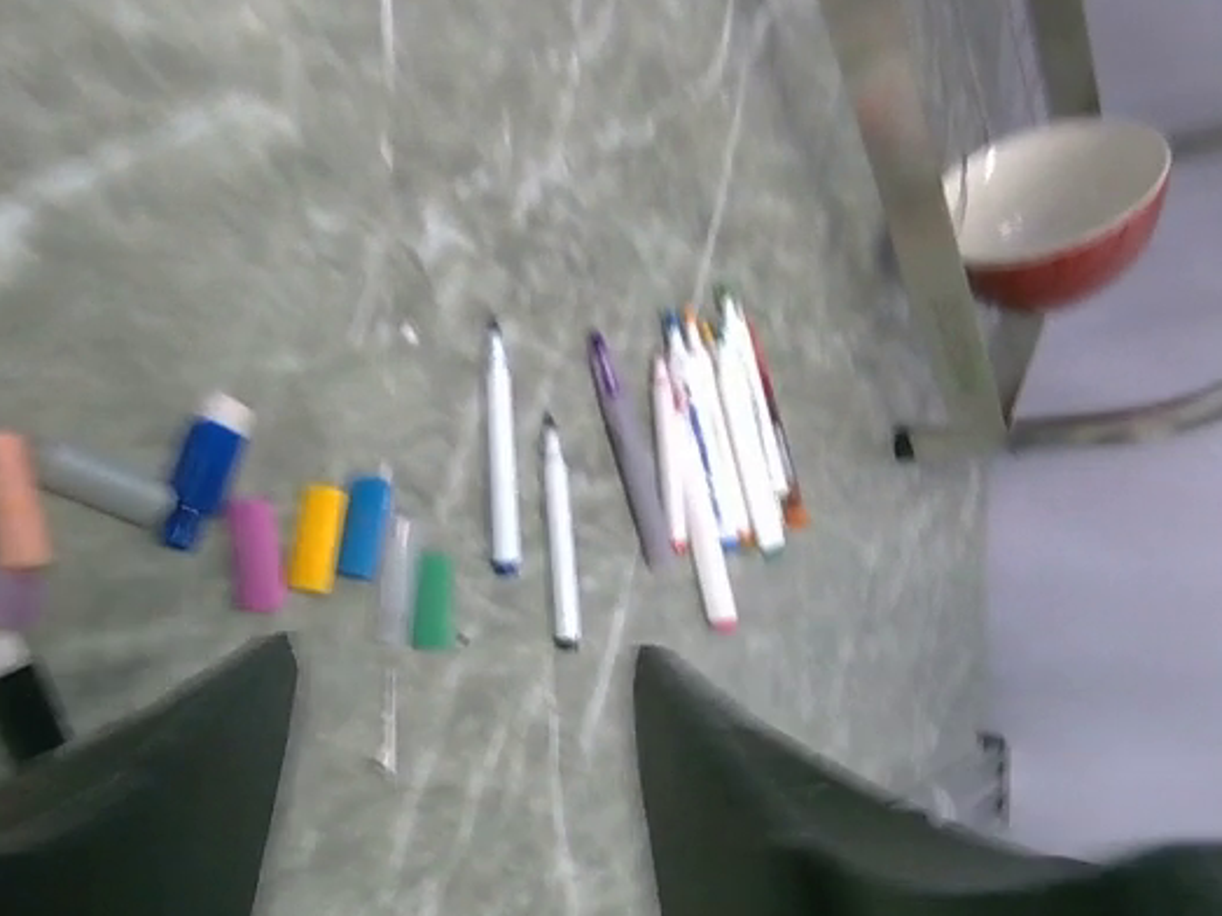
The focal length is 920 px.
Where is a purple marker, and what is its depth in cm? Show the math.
Location: (260, 592)
Endpoints: (252, 499), (262, 611)
Span in the image = √((262 − 252)² + (611 − 499)²) = 112 px
Physical span ≈ 3.1 cm
Distance from the camera = focal length × physical span ÷ span in the image = 920 × 3.1 ÷ 112 = 25.5 cm
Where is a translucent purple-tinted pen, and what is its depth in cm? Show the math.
Location: (625, 428)
Endpoints: (595, 330), (664, 563)
Span in the image = √((664 − 595)² + (563 − 330)²) = 243 px
Physical span ≈ 10.2 cm
Distance from the camera = focal length × physical span ÷ span in the image = 920 × 10.2 ÷ 243 = 38.6 cm
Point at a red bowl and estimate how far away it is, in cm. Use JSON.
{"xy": [1054, 206], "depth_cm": 50.6}
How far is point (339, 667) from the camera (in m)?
0.279
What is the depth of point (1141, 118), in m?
0.676
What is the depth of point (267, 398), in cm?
25.7
